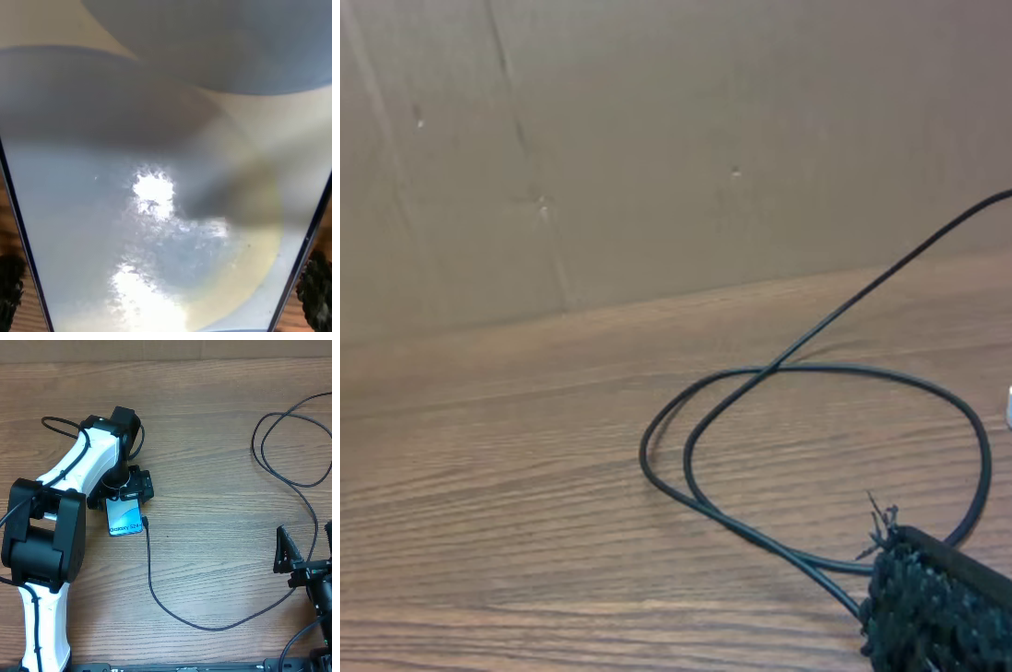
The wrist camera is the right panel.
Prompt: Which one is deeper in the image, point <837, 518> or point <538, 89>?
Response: point <538, 89>

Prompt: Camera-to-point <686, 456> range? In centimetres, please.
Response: 40 centimetres

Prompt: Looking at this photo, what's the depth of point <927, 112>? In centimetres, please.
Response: 55 centimetres

